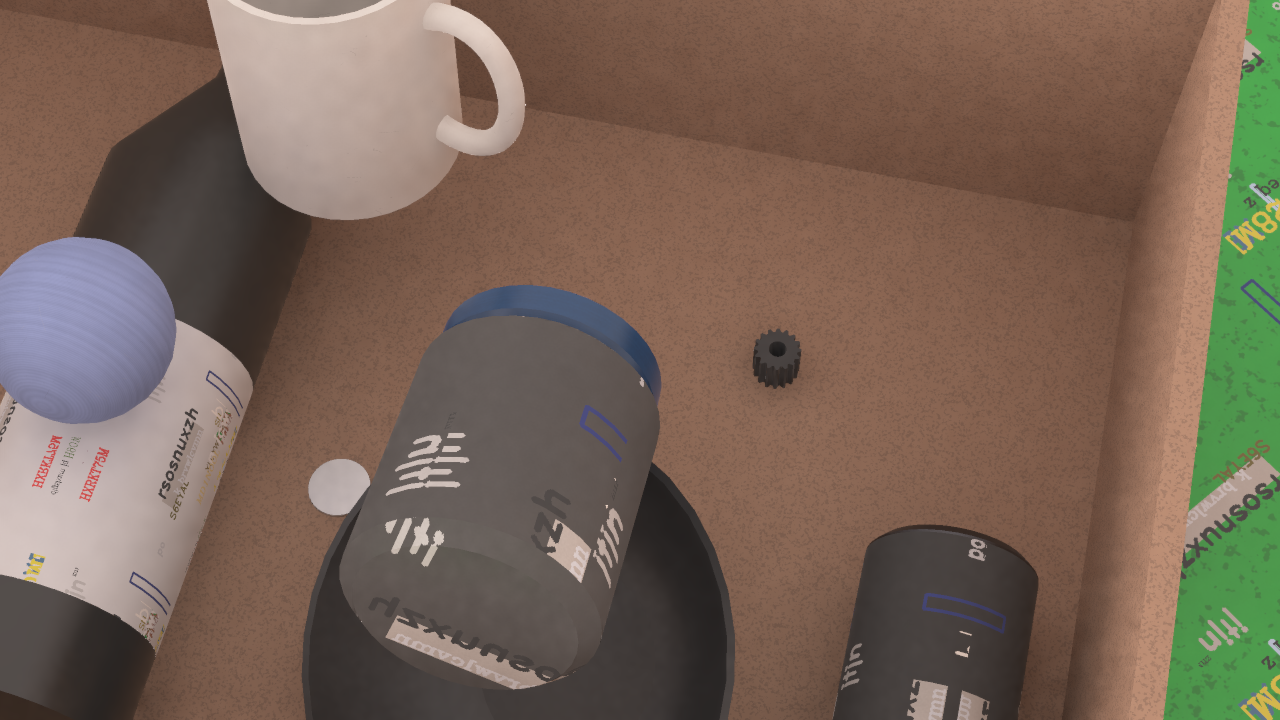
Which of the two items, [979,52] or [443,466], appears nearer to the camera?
[443,466]

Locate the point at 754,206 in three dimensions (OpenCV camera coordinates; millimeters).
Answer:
(50, -67, 910)

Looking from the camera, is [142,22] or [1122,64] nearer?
[1122,64]

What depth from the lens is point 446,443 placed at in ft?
2.111

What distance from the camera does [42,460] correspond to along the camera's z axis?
0.757 meters

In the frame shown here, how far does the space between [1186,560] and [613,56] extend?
0.316 meters

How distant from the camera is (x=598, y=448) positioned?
65.7cm

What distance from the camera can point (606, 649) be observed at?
2.555ft

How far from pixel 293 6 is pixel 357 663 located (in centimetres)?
25.9

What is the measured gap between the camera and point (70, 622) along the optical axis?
0.735 meters

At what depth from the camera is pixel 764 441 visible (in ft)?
2.808

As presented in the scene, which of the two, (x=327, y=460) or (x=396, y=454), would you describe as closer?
(x=396, y=454)

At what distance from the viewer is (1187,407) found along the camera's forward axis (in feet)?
2.211

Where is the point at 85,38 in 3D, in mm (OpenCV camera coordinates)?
(-255, -148, 958)

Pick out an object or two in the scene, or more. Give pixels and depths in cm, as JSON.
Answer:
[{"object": "mug", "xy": [357, 98], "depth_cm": 75.3}, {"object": "coin", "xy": [337, 486], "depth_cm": 84.6}]

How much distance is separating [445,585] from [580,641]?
0.045 meters

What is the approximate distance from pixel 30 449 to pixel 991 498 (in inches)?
14.75

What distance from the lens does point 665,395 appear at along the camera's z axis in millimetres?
866
